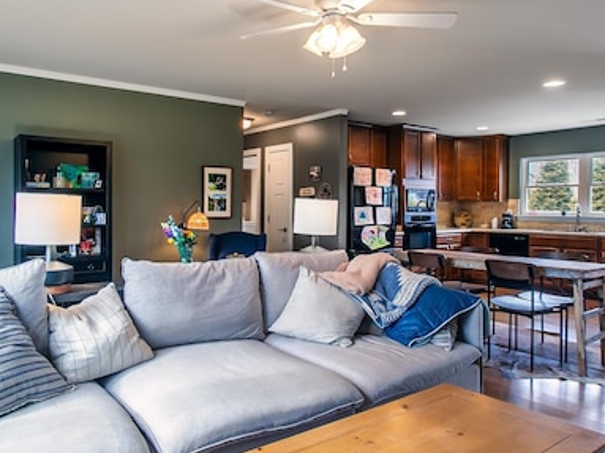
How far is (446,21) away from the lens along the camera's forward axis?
2.55m

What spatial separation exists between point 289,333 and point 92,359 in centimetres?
113

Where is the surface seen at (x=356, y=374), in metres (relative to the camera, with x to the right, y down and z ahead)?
(0.24, 0.70, 2.40)

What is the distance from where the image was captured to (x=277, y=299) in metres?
3.03

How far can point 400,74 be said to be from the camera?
4.55 m

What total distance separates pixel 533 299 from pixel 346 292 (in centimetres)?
173

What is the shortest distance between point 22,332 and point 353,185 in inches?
195

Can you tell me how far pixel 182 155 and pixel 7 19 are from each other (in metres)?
2.34

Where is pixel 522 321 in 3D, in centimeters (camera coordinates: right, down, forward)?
(231, 100, 556)

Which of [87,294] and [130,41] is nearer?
[87,294]

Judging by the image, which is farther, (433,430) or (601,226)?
(601,226)

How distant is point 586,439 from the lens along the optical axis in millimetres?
1748

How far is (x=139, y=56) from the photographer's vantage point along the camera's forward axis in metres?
3.86

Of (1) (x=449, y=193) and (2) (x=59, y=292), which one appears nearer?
(2) (x=59, y=292)

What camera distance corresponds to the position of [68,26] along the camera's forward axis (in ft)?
10.4

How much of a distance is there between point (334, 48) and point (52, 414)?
226 centimetres

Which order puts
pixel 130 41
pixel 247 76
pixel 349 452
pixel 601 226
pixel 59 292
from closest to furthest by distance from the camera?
pixel 349 452 < pixel 59 292 < pixel 130 41 < pixel 247 76 < pixel 601 226

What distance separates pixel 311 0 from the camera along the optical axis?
2.84 meters

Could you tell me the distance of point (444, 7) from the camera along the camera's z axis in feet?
9.81

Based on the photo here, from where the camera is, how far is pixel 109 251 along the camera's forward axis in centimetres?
460

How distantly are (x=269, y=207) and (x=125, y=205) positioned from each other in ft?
9.13

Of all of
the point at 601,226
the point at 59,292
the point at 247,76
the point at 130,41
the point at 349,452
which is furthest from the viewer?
the point at 601,226

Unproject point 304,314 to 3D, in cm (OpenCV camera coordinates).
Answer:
(0, 51, 289)
